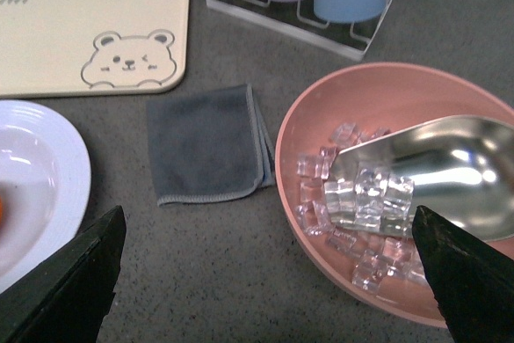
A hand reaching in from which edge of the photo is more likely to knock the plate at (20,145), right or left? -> left
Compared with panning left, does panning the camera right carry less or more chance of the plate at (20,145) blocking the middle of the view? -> less
